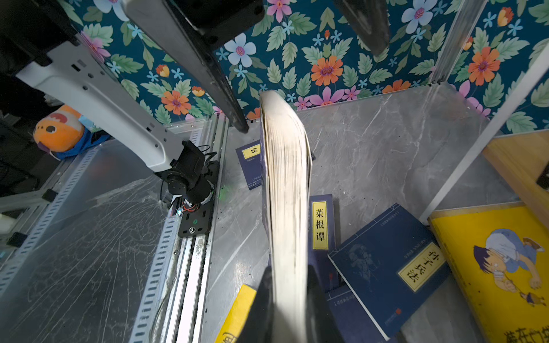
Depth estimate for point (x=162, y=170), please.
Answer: 36.6 cm
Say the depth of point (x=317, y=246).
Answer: 37.4 cm
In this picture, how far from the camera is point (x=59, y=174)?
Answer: 63.9 cm
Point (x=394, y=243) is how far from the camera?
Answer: 35.6 cm
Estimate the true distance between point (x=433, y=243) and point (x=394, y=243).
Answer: 6.3 cm
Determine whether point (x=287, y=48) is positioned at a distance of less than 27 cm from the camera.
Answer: no
